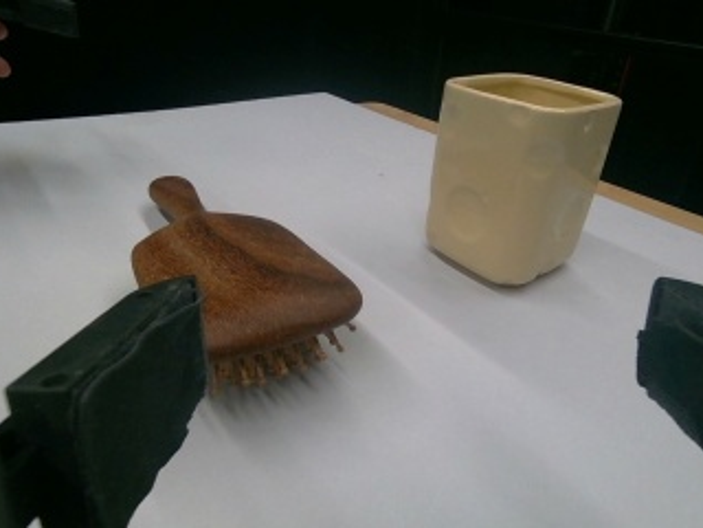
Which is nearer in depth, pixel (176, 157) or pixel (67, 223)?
Pixel (67, 223)
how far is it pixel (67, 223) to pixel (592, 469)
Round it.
0.35 m
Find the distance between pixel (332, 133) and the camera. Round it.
0.54 m
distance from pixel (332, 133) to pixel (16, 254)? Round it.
0.33 m
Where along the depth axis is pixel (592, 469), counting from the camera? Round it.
0.19 m
